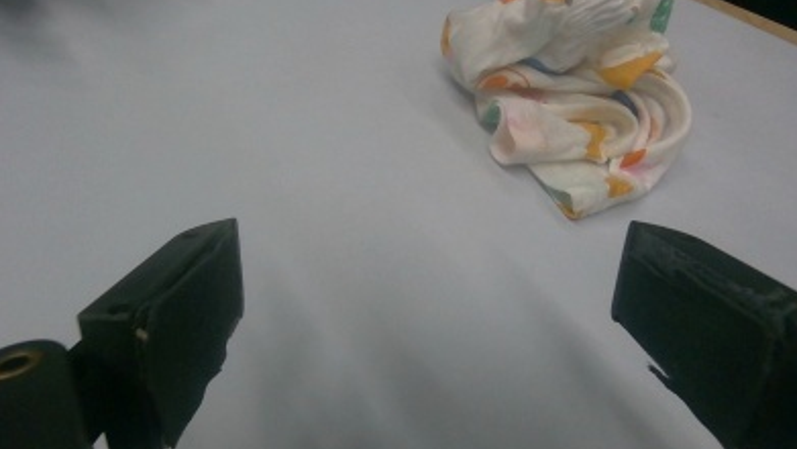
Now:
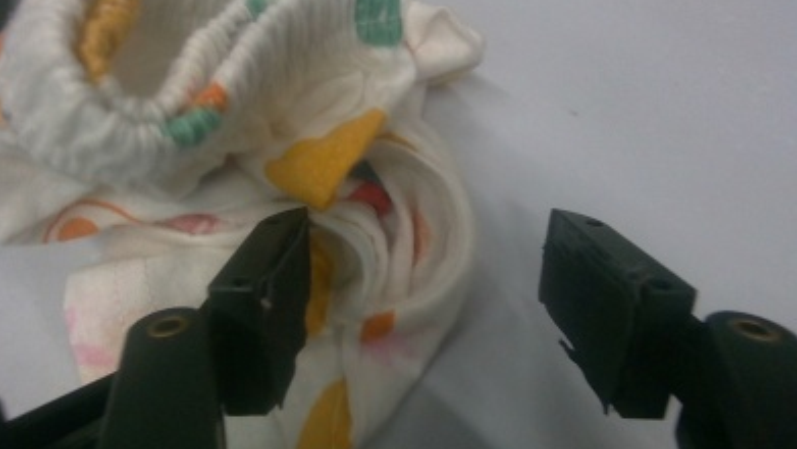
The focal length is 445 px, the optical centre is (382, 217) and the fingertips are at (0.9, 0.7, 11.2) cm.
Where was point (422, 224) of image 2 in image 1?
[654, 122]
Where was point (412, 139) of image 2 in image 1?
[664, 74]
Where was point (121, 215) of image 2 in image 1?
[522, 78]
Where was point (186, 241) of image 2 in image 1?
[537, 104]
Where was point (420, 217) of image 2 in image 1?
[653, 119]
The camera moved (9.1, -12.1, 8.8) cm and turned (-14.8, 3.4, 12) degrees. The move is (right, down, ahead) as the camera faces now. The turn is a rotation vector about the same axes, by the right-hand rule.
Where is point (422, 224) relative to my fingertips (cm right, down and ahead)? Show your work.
Match in image 1: (654, 122)
Lens distortion: small
Corrected for the turn = (654, 122) rotated by (14.8, -3.4, -12) degrees = (607, -60)
Disparity in y = -60 - 224 = -284 px
Pixels from centre = -60 - 217 = -277 px
Depth = (focal length * move down - pixels from centre * move ahead) / disparity = (445 * (-12.1) - (-277) * 8.8) / (-284) = (-5384.5 - (-2437.6)) / (-284) = -2946.9 / (-284) = 10.4 cm
Right of the camera = (x - centre x) * depth / focal length = (422 - 382) * 10.4 / 445 = 0.9 cm
Down from the camera = (y - centre y) * depth / focal length = (224 - 217) * 10.4 / 445 = 0.2 cm
From the fingertips = (right, down, depth) - fingertips = (0.9, 0.2, 10.4) - (0.9, 0.7, 11.2) = (0.0, -0.5, -0.8) cm
Between the fingers? yes
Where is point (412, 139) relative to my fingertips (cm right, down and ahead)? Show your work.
Match in image 1: (664, 74)
Lens distortion: small
Corrected for the turn = (664, 74) rotated by (14.8, -3.4, -12) degrees = (614, -122)
Disparity in y = -122 - 139 = -261 px
Pixels from centre = -122 - 217 = -339 px
Depth = (focal length * move down - pixels from centre * move ahead) / disparity = (445 * (-12.1) - (-339) * 8.8) / (-261) = (-5384.5 - (-2983.2)) / (-261) = -2401.3 / (-261) = 9.2 cm
Right of the camera = (x - centre x) * depth / focal length = (412 - 382) * 9.2 / 445 = 0.6 cm
Down from the camera = (y - centre y) * depth / focal length = (139 - 217) * 9.2 / 445 = -1.6 cm
From the fingertips = (right, down, depth) - fingertips = (0.6, -1.6, 9.2) - (0.9, 0.7, 11.2) = (-0.3, -2.3, -2.0) cm
Between the fingers? no
